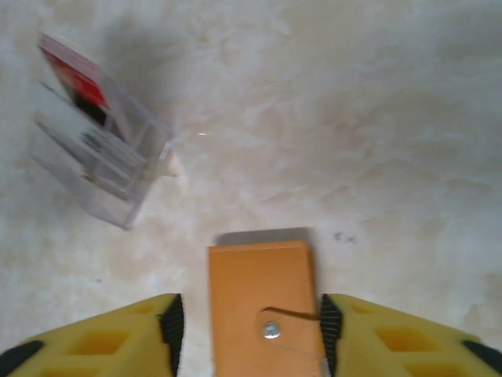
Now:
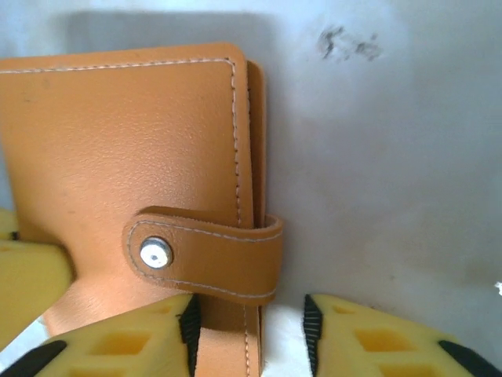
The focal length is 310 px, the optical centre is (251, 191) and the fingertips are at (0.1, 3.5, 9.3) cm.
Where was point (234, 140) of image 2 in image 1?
[304, 277]
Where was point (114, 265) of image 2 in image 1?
[249, 339]
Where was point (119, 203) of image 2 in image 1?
[253, 306]
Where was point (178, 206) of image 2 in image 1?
[280, 307]
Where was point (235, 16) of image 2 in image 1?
[299, 229]
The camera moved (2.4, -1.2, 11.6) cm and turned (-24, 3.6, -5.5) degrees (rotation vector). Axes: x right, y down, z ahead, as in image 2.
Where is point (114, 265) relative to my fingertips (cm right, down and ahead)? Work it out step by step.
Match in image 1: (249, 339)
Lens distortion: small
With the camera's turn undone = (249, 339) rotated by (24, -3.6, 5.5) degrees = (223, 198)
Shift in x = 223 - 114 = 109 px
Pixels from centre = 223 - 251 = -28 px
Depth = (focal length * move right - pixels from centre * move ahead) / shift = (310 * 2.4 - (-28) * 11.6) / 109 = (744 - (-324.8)) / 109 = 1068.8 / 109 = 9.8 cm
Right of the camera = (x - centre x) * depth / focal length = (114 - 251) * 9.8 / 310 = -4.3 cm
Down from the camera = (y - centre y) * depth / focal length = (265 - 191) * 9.8 / 310 = 2.3 cm
Offset = (right, down, depth) - fingertips = (-4.3, 2.3, 9.8) - (0.1, 3.5, 9.3) = (-4.4, -1.2, 0.5) cm
Between the fingers? maybe
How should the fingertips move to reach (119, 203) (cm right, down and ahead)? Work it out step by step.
Match in image 1: (253, 306)
Lens distortion: small
With the camera's turn undone = (253, 306) rotated by (24, -3.6, 5.5) degrees = (229, 170)
Shift in x = 229 - 119 = 110 px
Pixels from centre = 229 - 251 = -22 px
Depth = (focal length * move right - pixels from centre * move ahead) / shift = (310 * 2.4 - (-22) * 11.6) / 110 = (744 - (-255.2)) / 110 = 999.2 / 110 = 9.1 cm
Right of the camera = (x - centre x) * depth / focal length = (119 - 251) * 9.1 / 310 = -3.9 cm
Down from the camera = (y - centre y) * depth / focal length = (203 - 191) * 9.1 / 310 = 0.4 cm
Offset = (right, down, depth) - fingertips = (-3.9, 0.4, 9.1) - (0.1, 3.5, 9.3) = (-4.0, -3.1, -0.2) cm
Between the fingers? no
